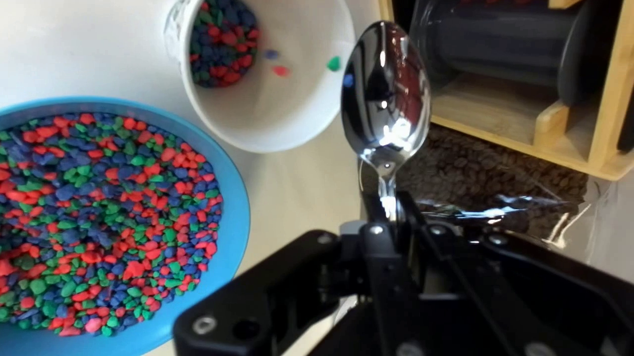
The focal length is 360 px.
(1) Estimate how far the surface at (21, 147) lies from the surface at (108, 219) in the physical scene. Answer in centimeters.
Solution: 6.8 centimetres.
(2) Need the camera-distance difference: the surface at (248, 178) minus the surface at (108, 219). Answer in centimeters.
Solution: 7.6 centimetres.
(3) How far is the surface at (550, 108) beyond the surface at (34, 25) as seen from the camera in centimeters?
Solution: 4.9 centimetres.
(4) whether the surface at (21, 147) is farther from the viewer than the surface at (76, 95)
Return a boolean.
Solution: False
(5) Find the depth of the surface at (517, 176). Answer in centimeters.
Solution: 28.5 centimetres.
